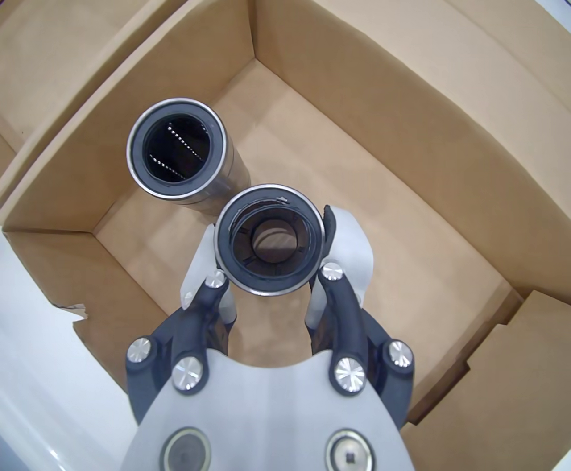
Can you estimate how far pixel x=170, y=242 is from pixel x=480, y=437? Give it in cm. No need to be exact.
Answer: I'd say 25 cm.
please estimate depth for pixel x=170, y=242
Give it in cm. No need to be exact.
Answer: It's 17 cm away.
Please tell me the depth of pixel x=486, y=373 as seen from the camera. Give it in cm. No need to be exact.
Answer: I'd say 13 cm.
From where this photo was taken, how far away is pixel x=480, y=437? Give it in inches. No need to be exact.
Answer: Its depth is about 4 in.
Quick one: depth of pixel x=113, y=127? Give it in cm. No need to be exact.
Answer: It's 13 cm away.
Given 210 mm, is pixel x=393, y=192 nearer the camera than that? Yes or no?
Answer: Yes.
